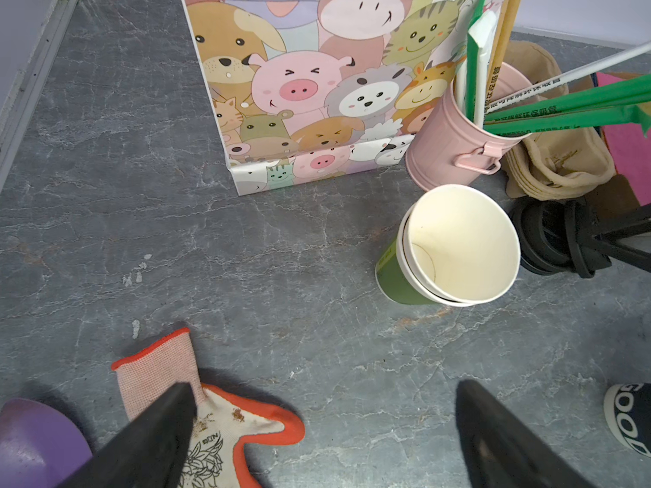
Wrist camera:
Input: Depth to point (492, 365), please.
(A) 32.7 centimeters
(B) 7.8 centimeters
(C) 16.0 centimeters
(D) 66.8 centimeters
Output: (A) 32.7 centimeters
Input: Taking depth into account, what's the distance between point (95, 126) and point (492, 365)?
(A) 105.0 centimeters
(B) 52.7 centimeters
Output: (B) 52.7 centimeters
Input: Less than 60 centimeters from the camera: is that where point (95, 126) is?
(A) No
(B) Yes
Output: (B) Yes
